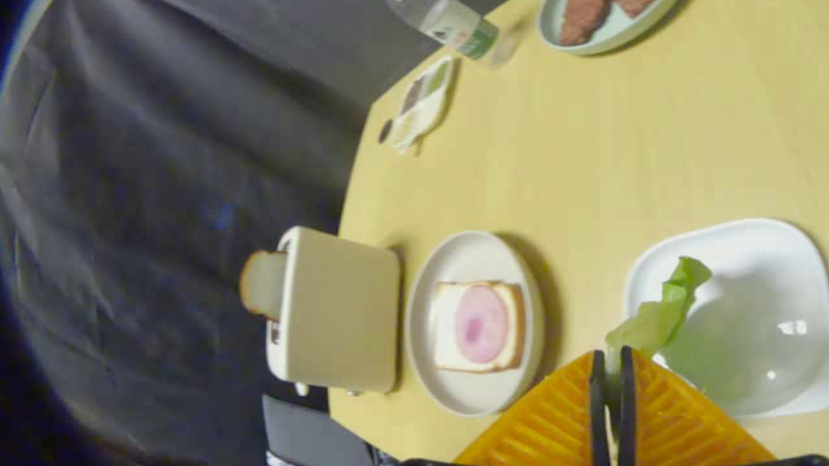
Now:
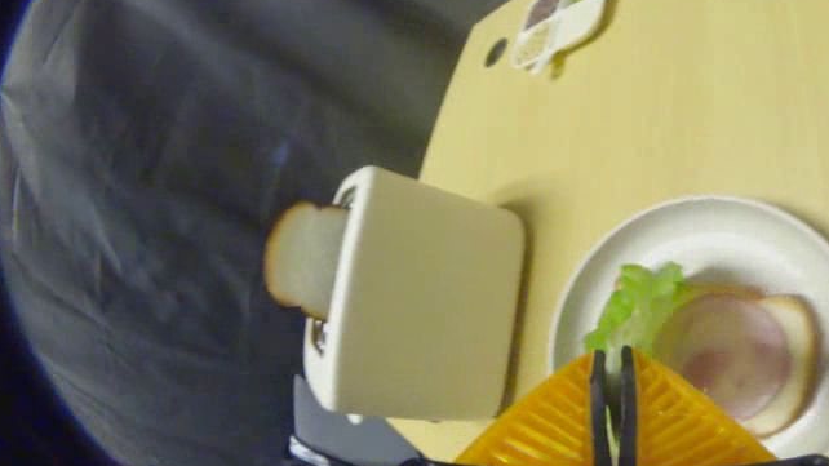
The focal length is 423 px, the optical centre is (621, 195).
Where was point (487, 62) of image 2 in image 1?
[380, 139]
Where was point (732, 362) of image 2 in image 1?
[488, 326]
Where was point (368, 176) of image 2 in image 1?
[297, 234]
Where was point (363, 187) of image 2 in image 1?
[294, 244]
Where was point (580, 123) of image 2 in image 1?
[428, 189]
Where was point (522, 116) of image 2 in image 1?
[398, 184]
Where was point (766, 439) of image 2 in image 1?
[515, 375]
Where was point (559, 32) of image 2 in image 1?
[419, 120]
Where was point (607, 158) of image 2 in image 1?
[441, 212]
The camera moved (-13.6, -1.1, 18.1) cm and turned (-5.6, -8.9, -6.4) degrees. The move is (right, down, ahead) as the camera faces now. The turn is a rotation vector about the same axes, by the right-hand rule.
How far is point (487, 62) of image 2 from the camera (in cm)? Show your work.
Match in image 1: (380, 139)
Lens distortion: too large to triangulate
Depth ≈ 61.7 cm
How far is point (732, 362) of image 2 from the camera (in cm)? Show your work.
Match in image 1: (488, 326)
Lens distortion: too large to triangulate
Depth ≈ 20.4 cm
